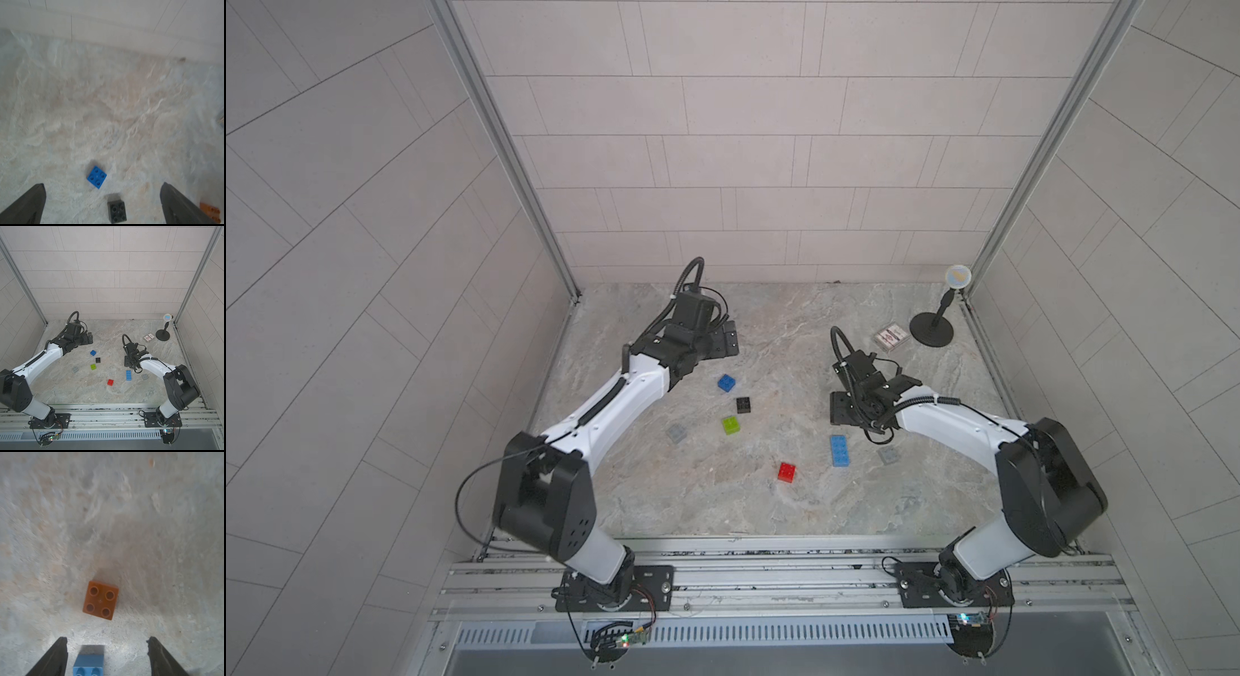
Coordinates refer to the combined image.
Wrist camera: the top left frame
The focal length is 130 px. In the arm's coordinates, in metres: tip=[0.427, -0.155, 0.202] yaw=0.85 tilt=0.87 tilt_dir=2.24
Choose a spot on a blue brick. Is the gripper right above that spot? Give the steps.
Blue brick: pixel (96, 177)
Spot straight below the gripper: (83, 178)
Offset right in the picture ≈ 0.024 m
Offset up in the picture ≈ 0.003 m
Picture right, in the arm's axes = (cos(yaw), sin(yaw)) = (cos(0.85), sin(0.85)) = (0.660, 0.751)
Picture up, in the arm's axes = (-sin(yaw), cos(yaw)) = (-0.751, 0.660)
Move = offset right × picture right + offset up × picture up = 0.024 × (0.660, 0.751) + 0.003 × (-0.751, 0.660) = (0.014, 0.020) m
Goal = tip + move = (0.427, -0.155) + (0.014, 0.020) = (0.441, -0.135) m
Distance to move = √(0.014² + 0.020²) = 0.024 m
Lined up (within 0.02 m)? 0.024 ≥ 0.02, so no
